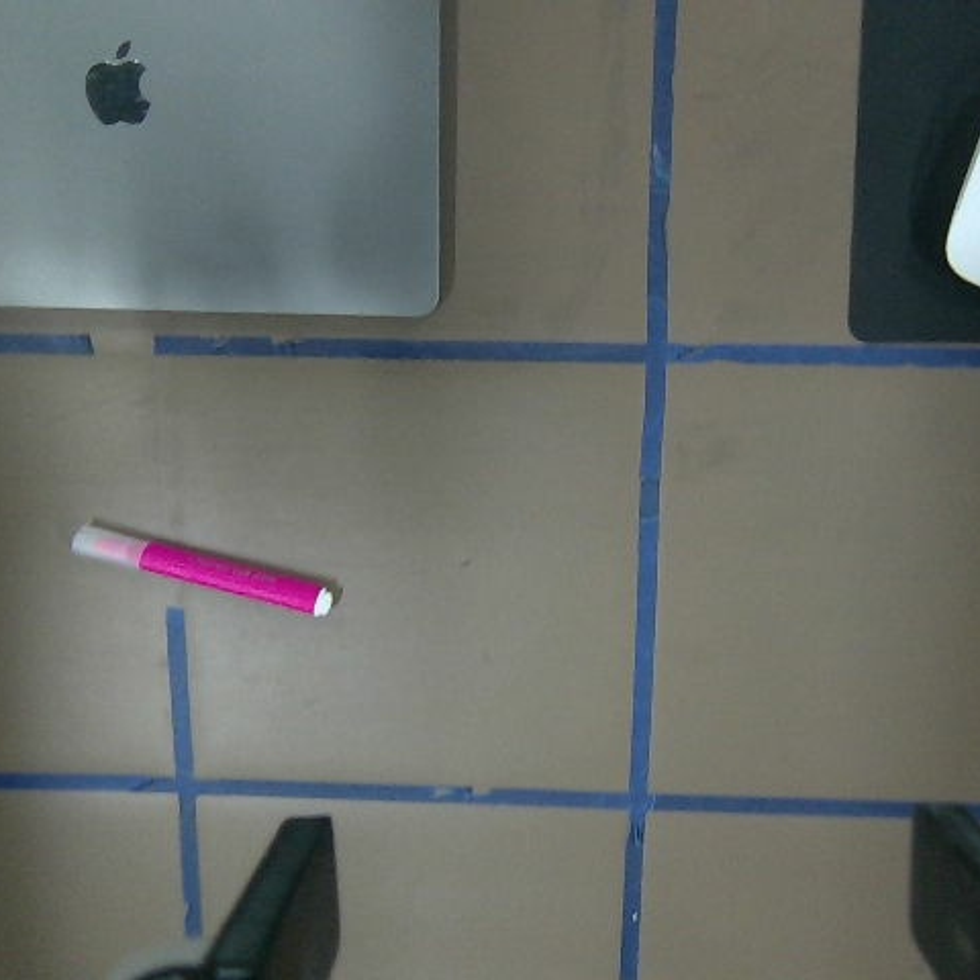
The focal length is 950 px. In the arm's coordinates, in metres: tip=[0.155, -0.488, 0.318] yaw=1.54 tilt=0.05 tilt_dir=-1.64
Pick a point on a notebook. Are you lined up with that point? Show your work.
Notebook: pixel (119, 154)
Where the gripper would land: (602, 533)
Gap right in the picture ≈ -0.226 m
Gap up in the picture ≈ 0.189 m
Picture right, in the arm's axes = (cos(yaw), sin(yaw)) = (cos(1.54), sin(1.54)) = (0.031, 1.000)
Picture up, in the arm's axes = (-sin(yaw), cos(yaw)) = (-1.000, 0.031)
Move = gap right × picture right + gap up × picture up = -0.226 × (0.031, 1.000) + 0.189 × (-1.000, 0.031) = (-0.196, -0.220) m
Target = tip + move = (0.155, -0.488) + (-0.196, -0.220) = (-0.041, -0.708) m
Length of the move = √((-0.196)² + (-0.220)²) = 0.295 m
Lined up (within 0.02 m)? 0.295 ≥ 0.02, so no
